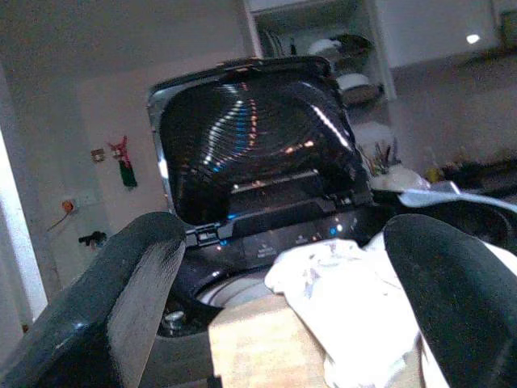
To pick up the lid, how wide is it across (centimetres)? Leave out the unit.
46.4
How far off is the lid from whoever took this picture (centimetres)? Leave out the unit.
77.5
